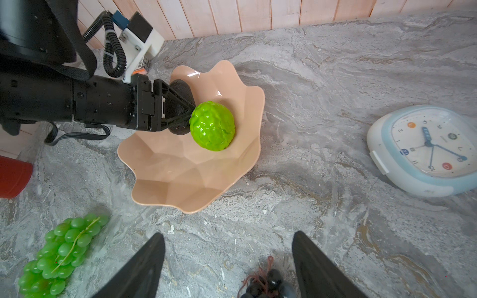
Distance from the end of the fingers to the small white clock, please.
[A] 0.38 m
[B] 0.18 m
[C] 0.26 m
C
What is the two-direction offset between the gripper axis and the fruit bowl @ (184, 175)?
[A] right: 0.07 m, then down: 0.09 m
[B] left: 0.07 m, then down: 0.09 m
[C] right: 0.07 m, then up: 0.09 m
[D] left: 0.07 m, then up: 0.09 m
B
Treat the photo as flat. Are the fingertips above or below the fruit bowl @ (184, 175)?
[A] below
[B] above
A
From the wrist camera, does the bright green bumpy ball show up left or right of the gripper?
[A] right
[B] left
B
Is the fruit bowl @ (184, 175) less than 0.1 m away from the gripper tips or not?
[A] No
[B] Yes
A
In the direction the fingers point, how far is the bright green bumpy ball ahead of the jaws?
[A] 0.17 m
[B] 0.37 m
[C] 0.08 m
A
